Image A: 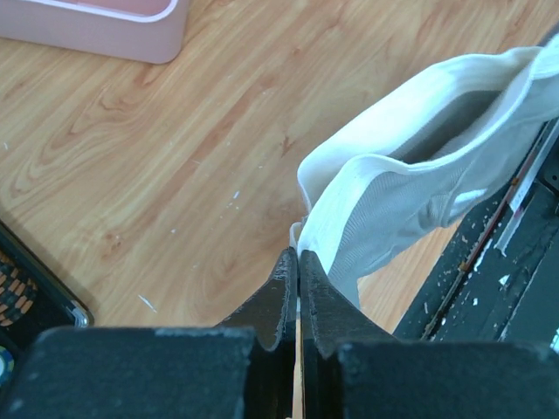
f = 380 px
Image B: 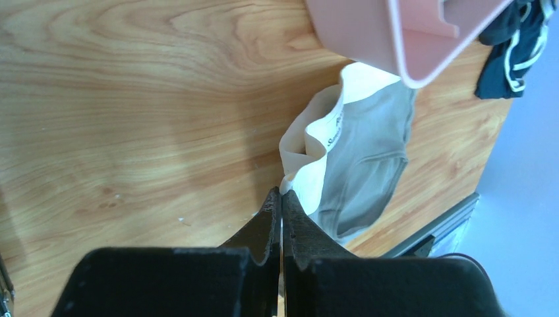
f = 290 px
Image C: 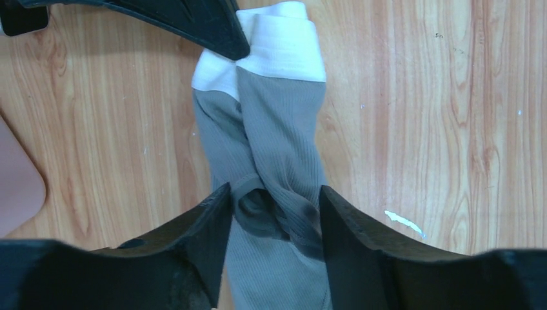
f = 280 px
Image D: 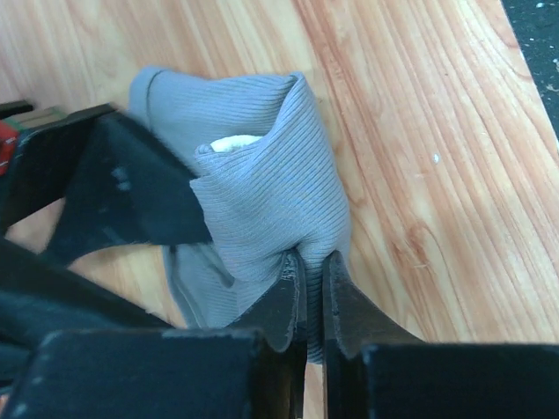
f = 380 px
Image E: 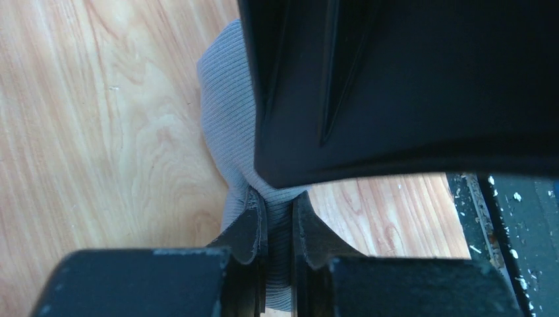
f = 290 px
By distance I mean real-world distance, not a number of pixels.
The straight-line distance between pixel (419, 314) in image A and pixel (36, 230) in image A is 38.9 centimetres.
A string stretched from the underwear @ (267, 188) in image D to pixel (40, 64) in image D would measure 19.1 centimetres.
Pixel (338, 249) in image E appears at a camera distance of 7.6 centimetres.
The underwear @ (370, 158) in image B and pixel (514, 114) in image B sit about 49.2 centimetres from each other.
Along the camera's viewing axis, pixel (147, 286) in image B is 3.2 centimetres out.
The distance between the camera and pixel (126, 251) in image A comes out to 36.4 centimetres.
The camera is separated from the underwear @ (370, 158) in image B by 31.1 centimetres.
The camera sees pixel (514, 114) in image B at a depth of 59.4 centimetres.
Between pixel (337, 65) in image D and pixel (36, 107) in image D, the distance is 19.2 centimetres.
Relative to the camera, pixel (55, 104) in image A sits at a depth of 38.2 centimetres.
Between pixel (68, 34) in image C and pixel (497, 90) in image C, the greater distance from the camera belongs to pixel (68, 34) in image C.
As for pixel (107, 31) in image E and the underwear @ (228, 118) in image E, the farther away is pixel (107, 31) in image E.
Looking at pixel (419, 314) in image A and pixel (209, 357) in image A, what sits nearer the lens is pixel (209, 357) in image A.
